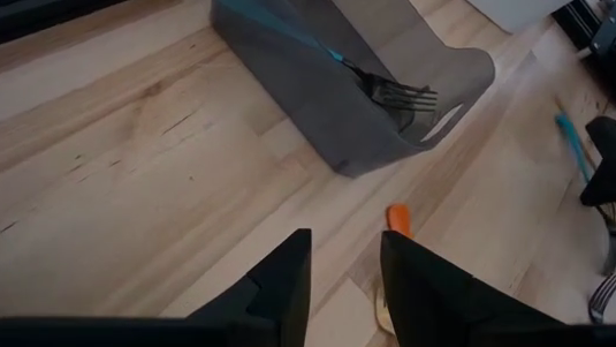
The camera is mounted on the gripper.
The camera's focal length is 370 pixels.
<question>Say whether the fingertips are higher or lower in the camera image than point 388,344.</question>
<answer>In the camera image, the fingertips appear higher than point 388,344.</answer>
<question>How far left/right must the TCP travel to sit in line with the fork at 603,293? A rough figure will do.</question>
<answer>For the fork at 603,293: 12 inches right.</answer>
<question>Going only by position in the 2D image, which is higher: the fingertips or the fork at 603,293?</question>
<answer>The fingertips are higher in the 2D image.</answer>
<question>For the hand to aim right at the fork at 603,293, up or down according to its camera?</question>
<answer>Nudge it down.</answer>
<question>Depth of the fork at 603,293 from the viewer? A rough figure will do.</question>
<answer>I'd say 15 inches.</answer>
